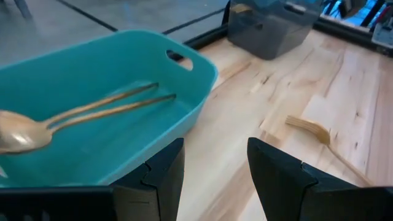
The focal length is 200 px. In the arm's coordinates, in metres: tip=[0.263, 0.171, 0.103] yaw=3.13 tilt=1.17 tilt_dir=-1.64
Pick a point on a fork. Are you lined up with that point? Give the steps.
Fork: at (313, 128)
Spot straight below the gripper: (194, 218)
Error right in the picture ~ 0.157 m
Error up in the picture ~ 0.111 m
Picture right, in the arm's axes = (cos(yaw), sin(yaw)) = (cos(3.13), sin(3.13)) = (-1.000, 0.012)
Picture up, in the arm's axes = (-sin(yaw), cos(yaw)) = (-0.012, -1.000)
Move = error right * picture right + error up * picture up = 0.157 * (-1.000, 0.012) + 0.111 * (-0.012, -1.000) = (-0.158, -0.109) m
Target = tip + move = (0.263, 0.171) + (-0.158, -0.109) = (0.105, 0.062) m
Length of the move = sqrt((-0.158)**2 + (-0.109)**2) = 0.192 m
Lined up (within 0.02 m)? 0.192 >= 0.02, so no
